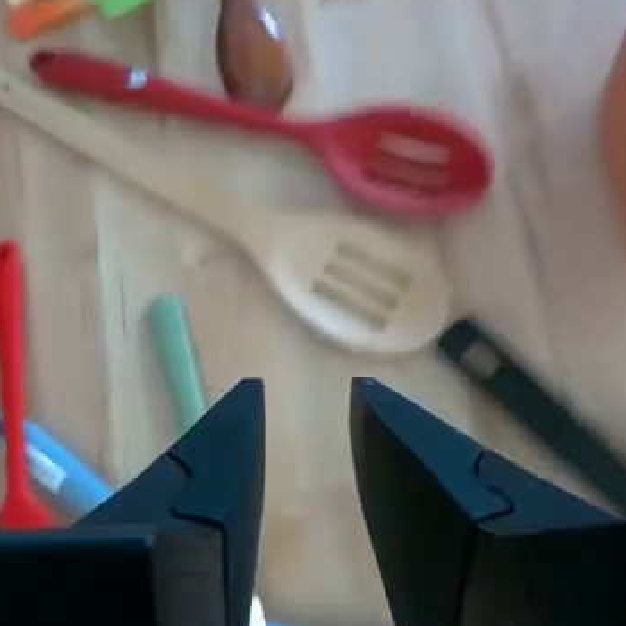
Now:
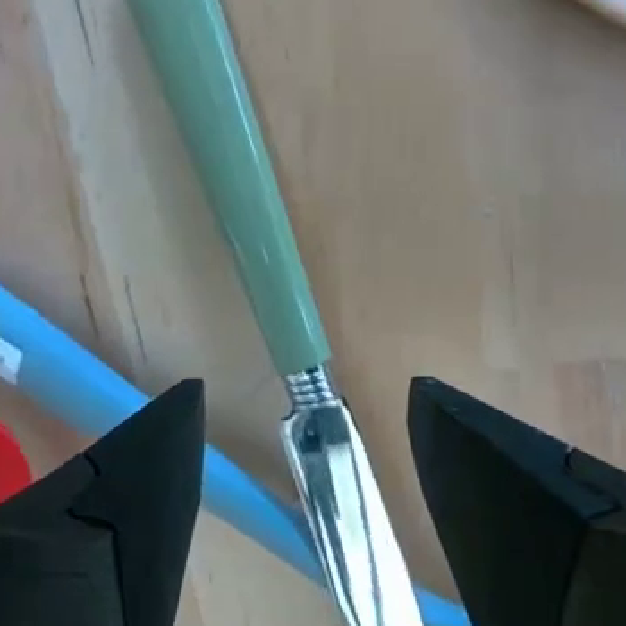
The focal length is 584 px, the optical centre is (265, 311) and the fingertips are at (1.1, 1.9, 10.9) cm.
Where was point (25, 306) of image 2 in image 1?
[71, 454]
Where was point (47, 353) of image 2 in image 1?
[78, 477]
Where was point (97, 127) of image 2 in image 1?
[123, 370]
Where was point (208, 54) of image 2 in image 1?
[178, 337]
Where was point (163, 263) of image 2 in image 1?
[145, 438]
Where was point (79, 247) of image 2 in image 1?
[103, 430]
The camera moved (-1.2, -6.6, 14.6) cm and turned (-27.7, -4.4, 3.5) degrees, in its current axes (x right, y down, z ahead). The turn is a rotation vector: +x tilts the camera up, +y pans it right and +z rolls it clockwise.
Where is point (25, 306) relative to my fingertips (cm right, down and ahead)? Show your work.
In image 1: (71, 454)
Lens distortion: small
Corrected for the turn = (71, 454) rotated by (27.7, 4.4, -3.5) degrees = (121, 176)
Parallax in y = 176 - 306 = -130 px
Pixels from centre = 176 - 311 = -135 px
Depth = (focal length * move down - pixels from centre * move ahead) / parallax = (584 * (-6.6) - (-135) * 14.6) / (-130) = (-3854.4 - (-1971)) / (-130) = -1883.4 / (-130) = 14.5 cm
Right of the camera = (x - centre x) * depth / focal length = (25 - 265) * 14.5 / 584 = -6.0 cm
Down from the camera = (y - centre y) * depth / focal length = (306 - 311) * 14.5 / 584 = -0.1 cm
Offset = (right, down, depth) - fingertips = (-6.0, -0.1, 14.5) - (1.1, 1.9, 10.9) = (-7.1, -2.0, 3.6) cm
If I closed now, would that point be between the fingertips? no
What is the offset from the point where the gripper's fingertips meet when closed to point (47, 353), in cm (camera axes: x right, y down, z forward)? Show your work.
In image 1: (78, 477)
Lens distortion: small
Corrected for the turn = (78, 477) rotated by (27.7, 4.4, -3.5) degrees = (132, 198)
Parallax in y = 198 - 353 = -155 px
Pixels from centre = 198 - 311 = -113 px
Depth = (focal length * move down - pixels from centre * move ahead) / parallax = (584 * (-6.6) - (-113) * 14.6) / (-155) = (-3854.4 - (-1649.8)) / (-155) = -2204.6 / (-155) = 14.2 cm
Right of the camera = (x - centre x) * depth / focal length = (47 - 265) * 14.2 / 584 = -5.3 cm
Down from the camera = (y - centre y) * depth / focal length = (353 - 311) * 14.2 / 584 = 1.0 cm
Offset = (right, down, depth) - fingertips = (-5.3, 1.0, 14.2) - (1.1, 1.9, 10.9) = (-6.4, -0.9, 3.3) cm
If I closed now, would that point be between the fingertips? no
